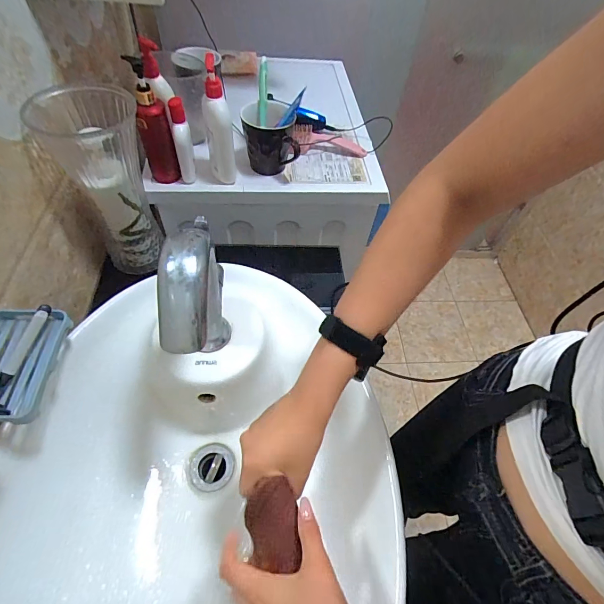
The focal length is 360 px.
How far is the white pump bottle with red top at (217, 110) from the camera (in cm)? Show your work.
Edge pixels: (207, 52), (227, 184)
Real size ≈ 22.8 cm
Size in pixels = √((227 - 207)² + (184 - 52)²) = 134 px
Depth = focal length · real size / size in pixels = 360 · 22.8 / 134 = 61.3 cm
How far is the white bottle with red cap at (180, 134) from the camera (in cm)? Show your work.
Edge pixels: (174, 96), (190, 184)
Real size ≈ 15.5 cm
Size in pixels = √((190 - 174)² + (184 - 96)²) = 89 px
Depth = focal length · real size / size in pixels = 360 · 15.5 / 89 = 62.7 cm
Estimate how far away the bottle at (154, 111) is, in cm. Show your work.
Edge pixels: (135, 56), (168, 184)
Real size ≈ 22.5 cm
Size in pixels = √((168 - 135)² + (184 - 56)²) = 132 px
Depth = focal length · real size / size in pixels = 360 · 22.5 / 132 = 61.4 cm
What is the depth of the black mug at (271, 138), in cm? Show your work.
Edge pixels: (255, 101), (273, 176)
Real size ≈ 14.6 cm
Size in pixels = √((273 - 255)² + (176 - 101)²) = 77 px
Depth = focal length · real size / size in pixels = 360 · 14.6 / 77 = 68.3 cm
